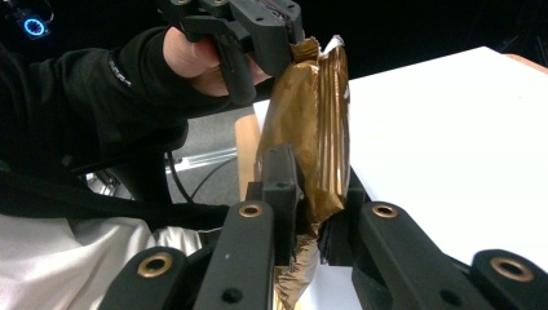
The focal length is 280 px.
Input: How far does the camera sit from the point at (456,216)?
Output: ~31.7 centimeters.
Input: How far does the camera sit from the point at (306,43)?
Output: ~10.8 centimeters.
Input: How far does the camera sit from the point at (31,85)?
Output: ~33.9 centimeters.
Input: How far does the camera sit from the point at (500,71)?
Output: ~50.6 centimeters.
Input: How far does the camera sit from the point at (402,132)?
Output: ~43.6 centimeters.
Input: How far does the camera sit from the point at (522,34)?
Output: ~125.4 centimeters.
